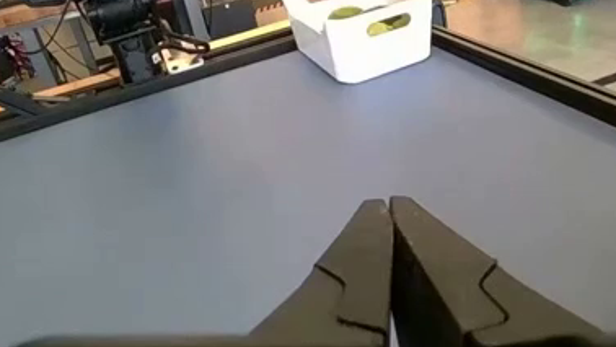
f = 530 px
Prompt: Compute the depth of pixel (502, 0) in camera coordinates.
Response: 3820 millimeters.

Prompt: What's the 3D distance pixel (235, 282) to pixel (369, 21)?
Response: 347 millimeters.

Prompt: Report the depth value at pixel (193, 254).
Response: 406 millimeters.

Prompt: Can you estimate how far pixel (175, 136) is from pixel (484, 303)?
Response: 560 millimeters.

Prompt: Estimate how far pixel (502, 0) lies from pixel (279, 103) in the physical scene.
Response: 3735 millimeters.

